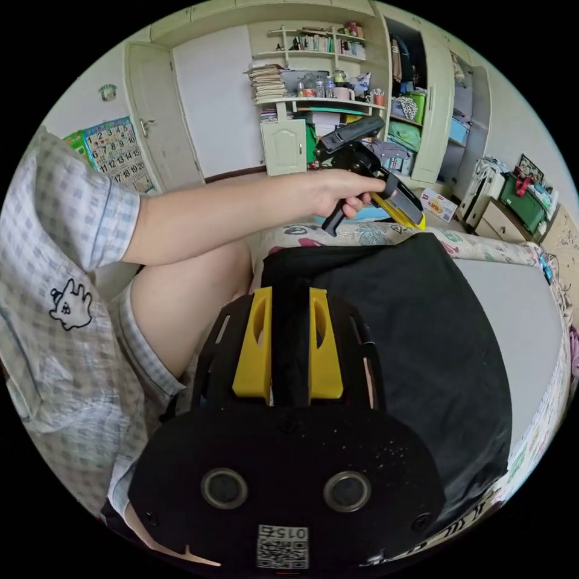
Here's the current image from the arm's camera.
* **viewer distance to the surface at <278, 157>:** 204.3 centimeters
